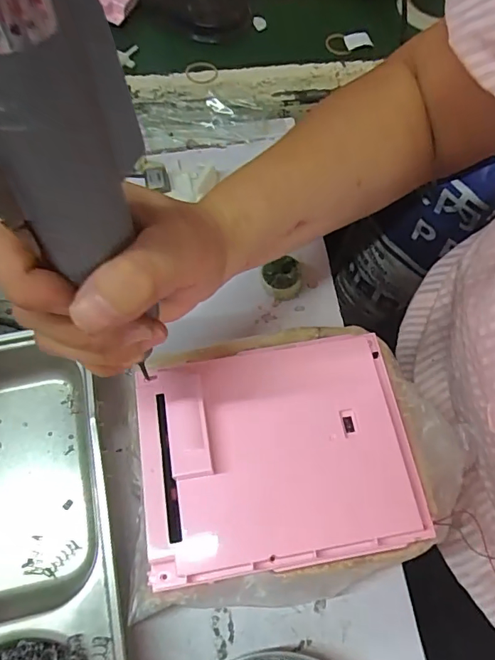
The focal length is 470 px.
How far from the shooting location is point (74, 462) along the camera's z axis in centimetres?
31.7

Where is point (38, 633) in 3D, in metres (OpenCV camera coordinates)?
(-0.112, 0.162, 0.250)

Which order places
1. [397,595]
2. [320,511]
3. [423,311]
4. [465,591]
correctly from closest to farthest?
[320,511]
[397,595]
[465,591]
[423,311]

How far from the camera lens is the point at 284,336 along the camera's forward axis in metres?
0.321

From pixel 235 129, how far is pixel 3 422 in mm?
317

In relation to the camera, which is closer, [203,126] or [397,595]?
[397,595]

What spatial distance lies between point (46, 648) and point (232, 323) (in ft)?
0.771

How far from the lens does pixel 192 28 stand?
19.47 inches

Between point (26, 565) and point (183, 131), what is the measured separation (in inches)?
14.58

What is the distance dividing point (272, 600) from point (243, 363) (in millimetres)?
137

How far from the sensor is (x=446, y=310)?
348mm

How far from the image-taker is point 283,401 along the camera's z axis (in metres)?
0.285

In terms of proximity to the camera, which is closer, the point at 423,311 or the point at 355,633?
the point at 355,633

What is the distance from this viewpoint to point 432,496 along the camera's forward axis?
0.279m

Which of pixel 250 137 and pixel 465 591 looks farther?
pixel 250 137

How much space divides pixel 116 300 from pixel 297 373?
15.6cm

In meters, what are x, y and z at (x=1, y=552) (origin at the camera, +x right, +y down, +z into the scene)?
(-0.152, 0.138, 0.292)

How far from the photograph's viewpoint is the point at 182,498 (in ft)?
0.859

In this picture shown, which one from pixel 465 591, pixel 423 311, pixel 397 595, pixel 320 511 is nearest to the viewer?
pixel 320 511

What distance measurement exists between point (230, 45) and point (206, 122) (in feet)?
0.429

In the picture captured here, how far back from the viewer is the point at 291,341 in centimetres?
31.7

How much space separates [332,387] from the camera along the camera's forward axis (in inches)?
11.20

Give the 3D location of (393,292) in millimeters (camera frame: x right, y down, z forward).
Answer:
(273, -69, 881)
